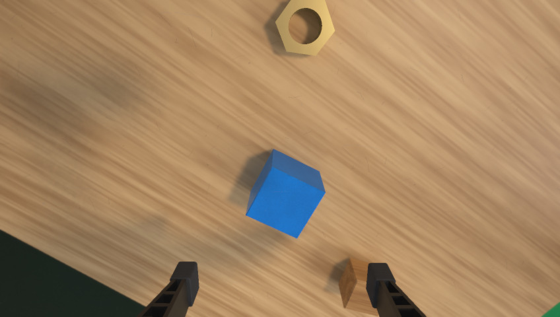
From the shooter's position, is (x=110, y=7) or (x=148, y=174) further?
(x=148, y=174)

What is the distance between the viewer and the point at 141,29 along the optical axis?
0.218 meters

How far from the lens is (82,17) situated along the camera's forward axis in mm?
215

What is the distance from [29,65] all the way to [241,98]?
14.7 centimetres

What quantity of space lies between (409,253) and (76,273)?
65.6 centimetres

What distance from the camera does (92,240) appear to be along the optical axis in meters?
0.272

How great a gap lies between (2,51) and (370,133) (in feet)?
0.856

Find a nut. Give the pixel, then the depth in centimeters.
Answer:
[321, 18], 19.9 centimeters

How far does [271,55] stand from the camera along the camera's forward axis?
0.730ft

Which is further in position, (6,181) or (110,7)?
(6,181)

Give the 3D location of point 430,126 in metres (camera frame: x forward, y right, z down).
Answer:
(0.238, 0.109, -0.023)

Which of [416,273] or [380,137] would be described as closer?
[380,137]

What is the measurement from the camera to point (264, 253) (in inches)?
10.81

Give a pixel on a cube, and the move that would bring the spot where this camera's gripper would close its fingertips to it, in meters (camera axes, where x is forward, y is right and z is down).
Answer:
(285, 194), offset (0.035, 0.002, -0.040)

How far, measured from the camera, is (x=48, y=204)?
0.856 feet

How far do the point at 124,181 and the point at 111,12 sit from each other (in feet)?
0.393

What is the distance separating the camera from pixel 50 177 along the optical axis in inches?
9.97

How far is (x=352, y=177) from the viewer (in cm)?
25.1

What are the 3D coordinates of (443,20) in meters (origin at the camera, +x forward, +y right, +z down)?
(0.214, 0.107, -0.090)
